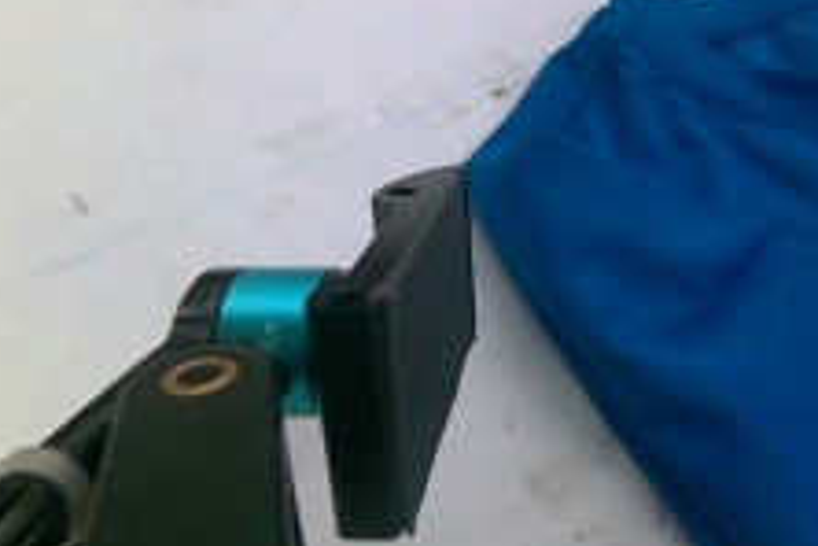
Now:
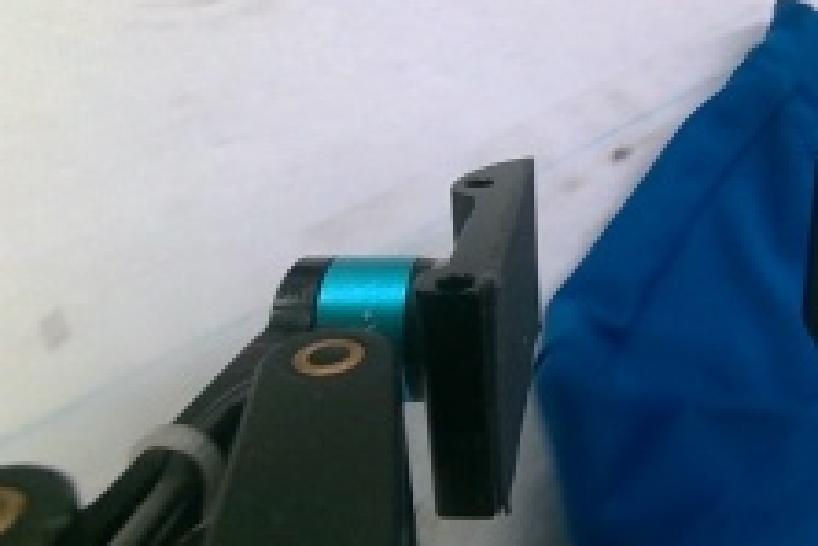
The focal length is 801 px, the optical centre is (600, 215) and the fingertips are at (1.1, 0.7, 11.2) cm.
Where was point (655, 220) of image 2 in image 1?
[523, 130]
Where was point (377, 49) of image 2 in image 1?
[314, 27]
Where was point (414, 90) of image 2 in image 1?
[342, 54]
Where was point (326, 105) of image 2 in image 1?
[275, 64]
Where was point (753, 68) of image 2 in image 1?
[595, 25]
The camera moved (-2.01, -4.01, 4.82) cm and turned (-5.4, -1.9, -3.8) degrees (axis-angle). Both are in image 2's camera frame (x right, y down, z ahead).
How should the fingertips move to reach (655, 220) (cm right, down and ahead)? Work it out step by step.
Match in image 1: (523, 130)
Lens distortion: small
With the camera's turn undone = (523, 130) rotated by (5.4, 1.9, 3.8) degrees = (557, 49)
Parallax in y = 49 - 220 = -171 px
Pixels from centre = 49 - 215 = -166 px
Depth = (focal length × move down - pixels from centre × move ahead) / parallax = (801 × (-4.01) - (-166) × 4.82) / (-171) = (-3212.01 - (-800.12)) / (-171) = -2411.89 / (-171) = 14.1 cm
Right of the camera = (x - centre x) × depth / focal length = (655 - 600) × 14.1 / 801 = 1.0 cm
Down from the camera = (y - centre y) × depth / focal length = (220 - 215) × 14.1 / 801 = 0.1 cm
Offset = (right, down, depth) - fingertips = (1.0, 0.1, 14.1) - (1.1, 0.7, 11.2) = (-0.1, -0.6, 2.9) cm
Would the fingertips close on that exact spot? no
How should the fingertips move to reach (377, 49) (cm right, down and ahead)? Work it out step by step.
Match in image 1: (314, 27)
Lens distortion: small
With the camera's turn undone = (314, 27) rotated by (5.4, 1.9, 3.8) degrees = (352, -70)
Parallax in y = -70 - 49 = -119 px
Pixels from centre = -70 - 215 = -285 px
Depth = (focal length × move down - pixels from centre × move ahead) / parallax = (801 × (-4.01) - (-285) × 4.82) / (-119) = (-3212.01 - (-1373.7)) / (-119) = -1838.31 / (-119) = 15.4 cm
Right of the camera = (x - centre x) × depth / focal length = (377 - 600) × 15.4 / 801 = -4.3 cm
Down from the camera = (y - centre y) × depth / focal length = (49 - 215) × 15.4 / 801 = -3.2 cm
Offset = (right, down, depth) - fingertips = (-4.3, -3.2, 15.4) - (1.1, 0.7, 11.2) = (-5.4, -3.9, 4.2) cm
Would the fingertips close on that exact spot? no
